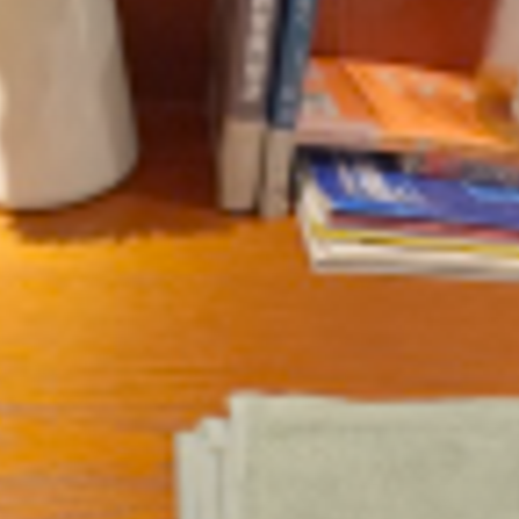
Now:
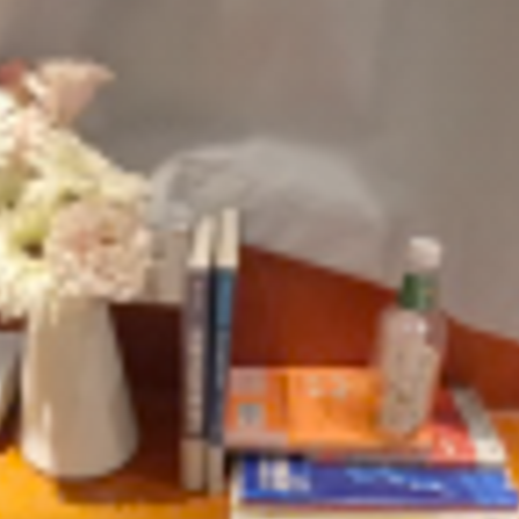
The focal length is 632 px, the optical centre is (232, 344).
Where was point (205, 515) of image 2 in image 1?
[263, 245]
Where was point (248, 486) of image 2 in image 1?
[333, 196]
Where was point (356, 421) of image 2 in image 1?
[465, 121]
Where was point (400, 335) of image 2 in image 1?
out of view
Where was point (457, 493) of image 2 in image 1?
out of view
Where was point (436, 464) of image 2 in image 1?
out of view
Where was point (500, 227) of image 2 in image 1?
out of view
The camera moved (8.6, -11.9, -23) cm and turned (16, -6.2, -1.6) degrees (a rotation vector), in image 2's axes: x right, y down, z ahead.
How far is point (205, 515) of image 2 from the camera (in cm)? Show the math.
Same point in image 1: (263, 245)
Lens distortion: small
Without the rotation = (263, 245) rotated by (-16, 6.2, 1.6) degrees = (333, 425)
Parallax in x = 333 - 205 = 128 px
Pixels from centre = 333 - 232 = 101 px
Depth = (focal length * move right - pixels from centre * move ahead) / parallax = (632 * 8.6 - 101 * (-23)) / 128 = (5435.2 - (-2323)) / 128 = 7758.2 / 128 = 60.6 cm
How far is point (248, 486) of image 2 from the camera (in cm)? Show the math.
Same point in image 1: (333, 196)
Lens distortion: small
Without the rotation = (333, 196) rotated by (-16, 6.2, 1.6) degrees = (403, 378)
Parallax in x = 403 - 248 = 155 px
Pixels from centre = 403 - 232 = 171 px
Depth = (focal length * move right - pixels from centre * move ahead) / parallax = (632 * 8.6 - 171 * (-23)) / 155 = (5435.2 - (-3933)) / 155 = 9368.2 / 155 = 60.4 cm
